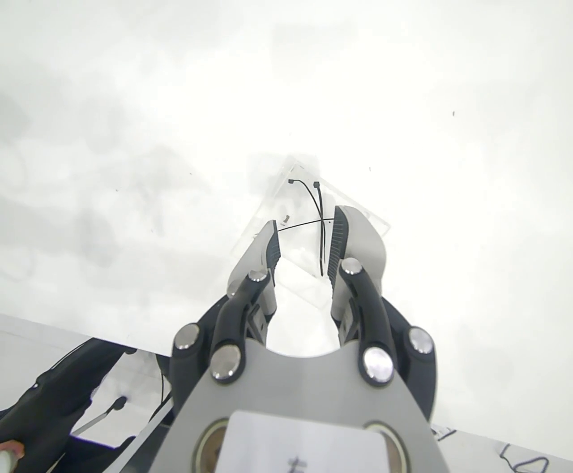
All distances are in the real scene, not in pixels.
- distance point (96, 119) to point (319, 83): 20 cm.
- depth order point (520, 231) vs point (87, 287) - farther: Point (87, 287).
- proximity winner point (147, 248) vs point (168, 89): Point (168, 89).
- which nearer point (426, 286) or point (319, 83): Point (319, 83).
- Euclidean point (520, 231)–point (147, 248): 36 cm.
